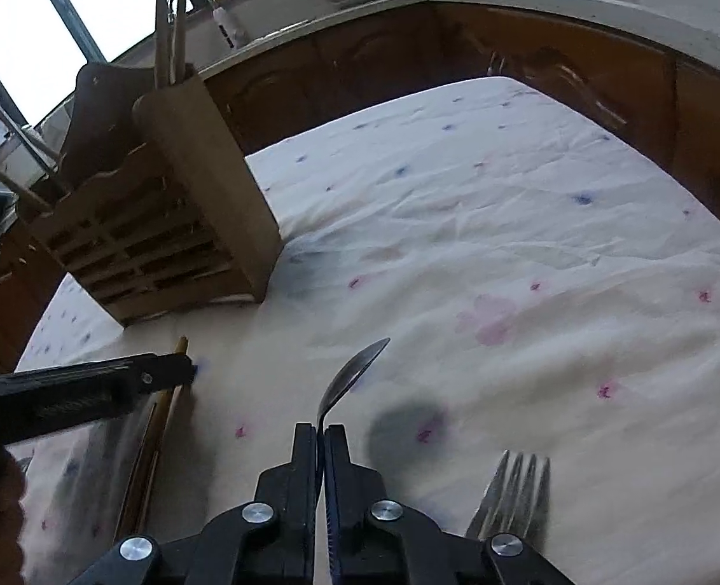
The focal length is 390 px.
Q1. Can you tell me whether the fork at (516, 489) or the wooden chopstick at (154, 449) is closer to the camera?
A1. the fork

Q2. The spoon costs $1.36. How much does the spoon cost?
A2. The spoon costs $1.36.

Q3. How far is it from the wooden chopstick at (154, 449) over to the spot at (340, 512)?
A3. 14.9 cm

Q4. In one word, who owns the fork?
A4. Unknown

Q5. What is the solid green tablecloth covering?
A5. The cloth is white with small coloured marks, covering a table.

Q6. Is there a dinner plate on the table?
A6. No, no plate is visible.

